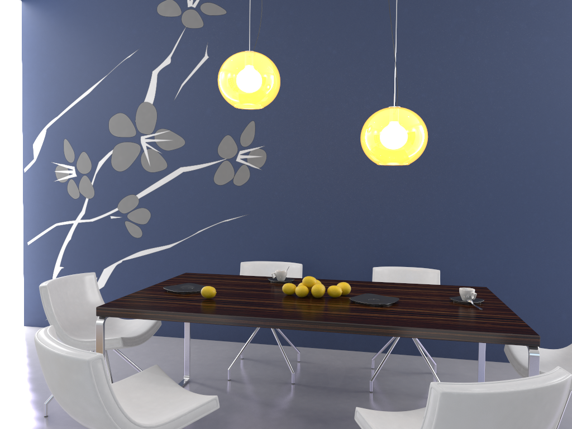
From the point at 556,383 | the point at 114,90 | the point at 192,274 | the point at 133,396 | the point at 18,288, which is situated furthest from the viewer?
the point at 18,288

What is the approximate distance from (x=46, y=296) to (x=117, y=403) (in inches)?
57.5

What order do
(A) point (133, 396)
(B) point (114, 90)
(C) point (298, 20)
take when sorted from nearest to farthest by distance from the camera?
(A) point (133, 396) → (C) point (298, 20) → (B) point (114, 90)

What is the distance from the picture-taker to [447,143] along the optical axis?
161 inches

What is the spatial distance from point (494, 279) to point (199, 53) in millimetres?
3219

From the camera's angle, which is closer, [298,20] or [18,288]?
[298,20]

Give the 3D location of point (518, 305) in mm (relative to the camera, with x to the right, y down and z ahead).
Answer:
(1888, 743, 4030)

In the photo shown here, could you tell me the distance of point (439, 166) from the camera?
4113 mm

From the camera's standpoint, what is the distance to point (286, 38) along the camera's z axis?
4.33 m

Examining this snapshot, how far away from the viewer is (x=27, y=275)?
194 inches

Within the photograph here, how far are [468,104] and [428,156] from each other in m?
0.52

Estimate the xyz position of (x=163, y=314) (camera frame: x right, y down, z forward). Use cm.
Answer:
(-59, 48, 239)

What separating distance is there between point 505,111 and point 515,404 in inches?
122

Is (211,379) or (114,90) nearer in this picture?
(211,379)

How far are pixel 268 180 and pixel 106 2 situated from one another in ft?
7.50

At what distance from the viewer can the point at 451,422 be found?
1.45 m

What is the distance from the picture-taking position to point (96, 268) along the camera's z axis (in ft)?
15.7

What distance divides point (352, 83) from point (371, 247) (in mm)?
1413

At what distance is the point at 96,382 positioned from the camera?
169cm

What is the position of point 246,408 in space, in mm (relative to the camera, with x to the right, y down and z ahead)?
(-249, 1227, 3130)

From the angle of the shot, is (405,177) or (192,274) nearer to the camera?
(192,274)

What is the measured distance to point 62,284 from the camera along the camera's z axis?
3143 mm

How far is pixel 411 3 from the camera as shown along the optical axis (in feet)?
13.5
